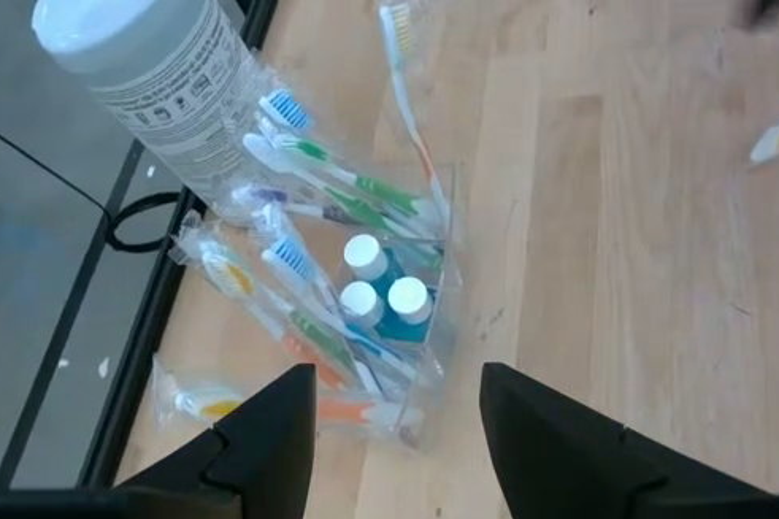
distance gripper fingertips→the white cylindrical container at column 162, row 88, in cm?
~28.3 centimetres
Still short of the blue toothpaste tubes at column 383, row 302 after the jaws advance 9.8 centimetres straight ahead?
Yes
